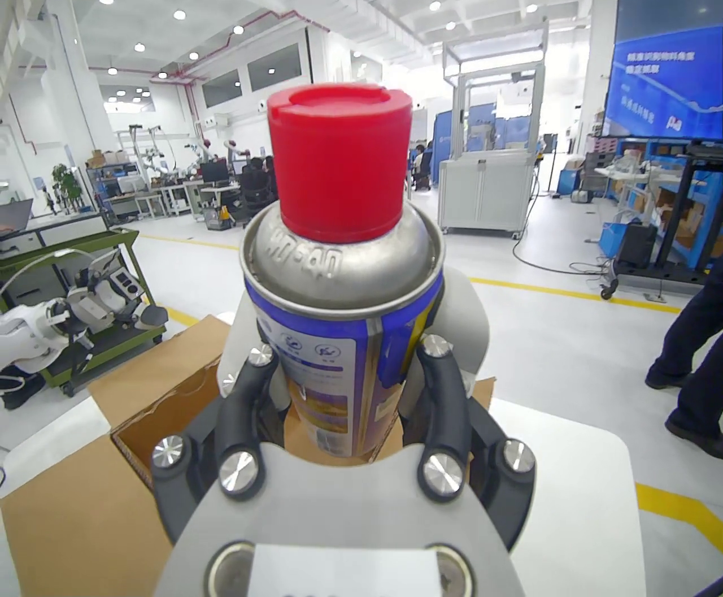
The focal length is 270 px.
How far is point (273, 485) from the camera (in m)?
0.056
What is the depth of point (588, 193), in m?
4.117
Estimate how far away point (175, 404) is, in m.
0.383
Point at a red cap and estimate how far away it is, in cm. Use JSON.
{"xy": [338, 170], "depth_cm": 6.0}
